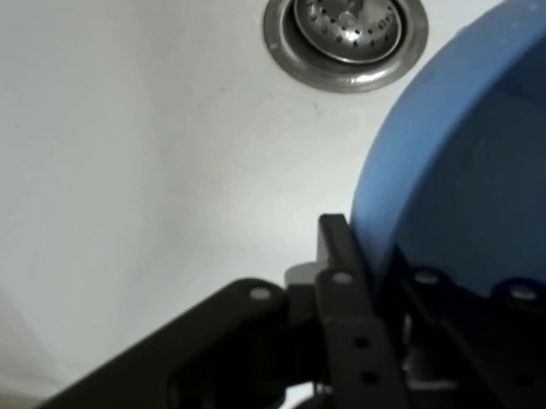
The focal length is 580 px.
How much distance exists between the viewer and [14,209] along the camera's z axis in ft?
1.23

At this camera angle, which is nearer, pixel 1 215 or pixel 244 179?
pixel 1 215

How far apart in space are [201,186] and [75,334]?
17.8 cm

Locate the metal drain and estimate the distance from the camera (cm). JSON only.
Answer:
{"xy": [347, 24], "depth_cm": 42.5}

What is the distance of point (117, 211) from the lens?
0.52m

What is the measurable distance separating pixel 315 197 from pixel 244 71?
0.500ft

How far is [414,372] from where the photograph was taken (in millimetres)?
119

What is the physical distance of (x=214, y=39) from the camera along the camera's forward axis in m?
0.44

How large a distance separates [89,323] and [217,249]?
0.15 meters

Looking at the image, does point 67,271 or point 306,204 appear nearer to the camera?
point 67,271

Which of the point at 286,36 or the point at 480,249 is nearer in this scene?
the point at 480,249

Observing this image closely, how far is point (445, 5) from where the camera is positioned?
14.96 inches

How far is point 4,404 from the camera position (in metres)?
0.62

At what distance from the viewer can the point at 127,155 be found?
1.635ft

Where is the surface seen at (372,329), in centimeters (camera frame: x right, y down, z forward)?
(1.7, 2.2, 10.2)

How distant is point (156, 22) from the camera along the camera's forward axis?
414 millimetres

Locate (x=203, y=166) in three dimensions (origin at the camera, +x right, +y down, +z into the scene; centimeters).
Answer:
(-6.6, -3.7, 55.1)

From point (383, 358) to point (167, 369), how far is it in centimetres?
3.5
